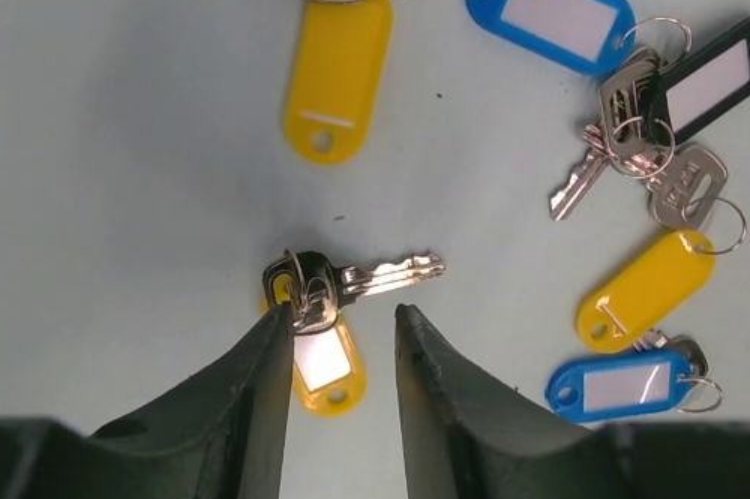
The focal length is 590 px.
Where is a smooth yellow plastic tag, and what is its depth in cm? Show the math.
Location: (668, 271)
Edge pixels: (583, 342), (709, 240)
Apparent span = sqrt((709 - 583)**2 + (342 - 240)**2) = 162 px
Actual span ~ 5.0 cm
Distance = focal length * actual span / apparent span = 590 * 5.0 / 162 = 18.2 cm
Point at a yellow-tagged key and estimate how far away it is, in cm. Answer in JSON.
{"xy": [329, 366], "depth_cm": 17.5}
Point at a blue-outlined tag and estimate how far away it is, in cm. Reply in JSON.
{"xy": [531, 2], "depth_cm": 15.3}
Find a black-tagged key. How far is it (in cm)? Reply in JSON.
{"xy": [695, 92], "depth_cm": 16.2}
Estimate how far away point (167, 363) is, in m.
0.17
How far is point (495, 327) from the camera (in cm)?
18.3
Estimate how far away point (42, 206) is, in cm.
15.2
